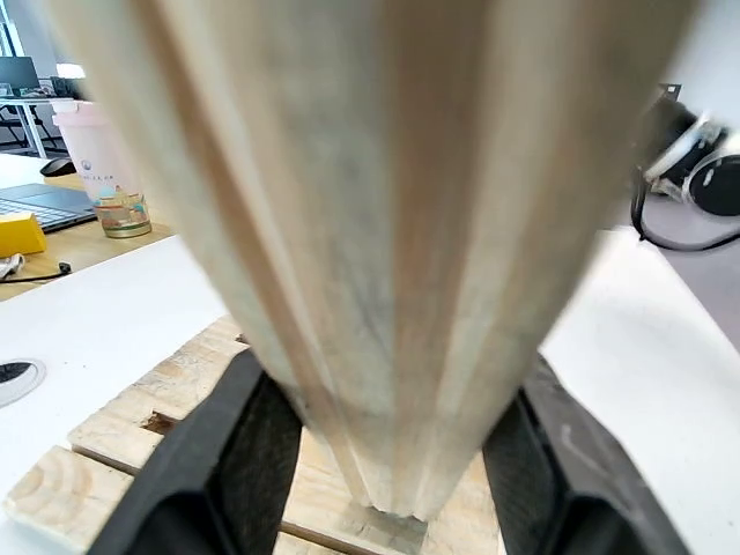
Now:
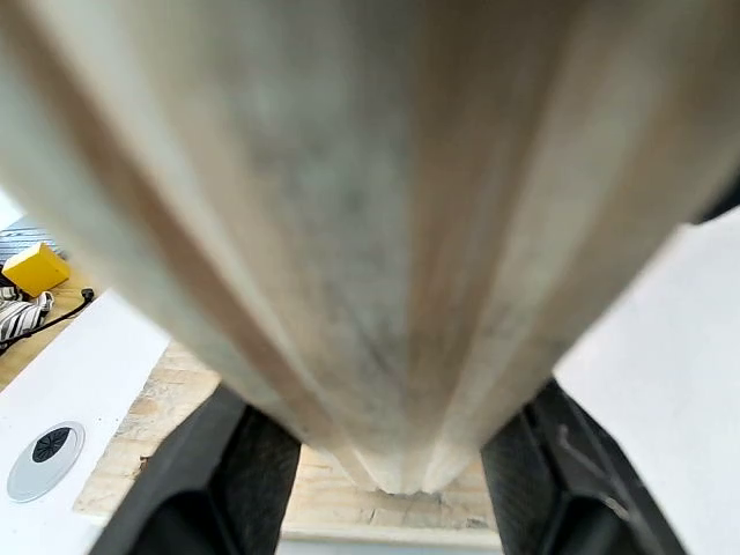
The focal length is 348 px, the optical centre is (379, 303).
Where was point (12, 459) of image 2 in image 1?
out of view
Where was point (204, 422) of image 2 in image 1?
on the gripper
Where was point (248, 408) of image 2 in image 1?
on the gripper
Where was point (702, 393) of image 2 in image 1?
hidden
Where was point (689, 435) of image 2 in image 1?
hidden
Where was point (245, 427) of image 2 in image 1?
on the gripper
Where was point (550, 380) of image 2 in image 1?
on the gripper
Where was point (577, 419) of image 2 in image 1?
on the gripper
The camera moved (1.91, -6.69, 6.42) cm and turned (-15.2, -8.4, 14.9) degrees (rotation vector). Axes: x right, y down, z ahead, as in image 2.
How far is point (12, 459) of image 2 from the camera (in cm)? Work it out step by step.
Match in image 1: out of view, so can't triangulate
Depth: about 22.6 cm
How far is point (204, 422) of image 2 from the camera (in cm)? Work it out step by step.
Match in image 1: it moves with the camera, so can't triangulate
Depth: about 6.1 cm
